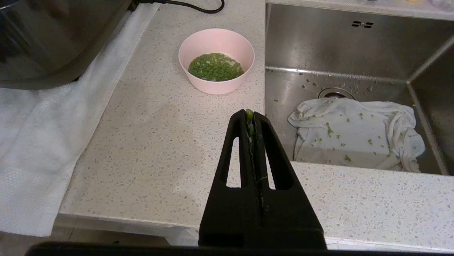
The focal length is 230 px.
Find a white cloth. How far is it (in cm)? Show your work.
Location: (355, 133)
Edge pixels: (296, 127), (422, 139)
Size in pixels = √((422 − 296)² + (139 − 127)²) = 127 px
Real size ≈ 30.3 cm
Depth = focal length × real size ÷ size in pixels = 230 × 30.3 ÷ 127 = 54.9 cm
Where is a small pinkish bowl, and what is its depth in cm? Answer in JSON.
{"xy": [213, 40], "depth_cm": 38.9}
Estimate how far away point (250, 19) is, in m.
0.462
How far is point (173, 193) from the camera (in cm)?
28.7
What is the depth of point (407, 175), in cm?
29.6
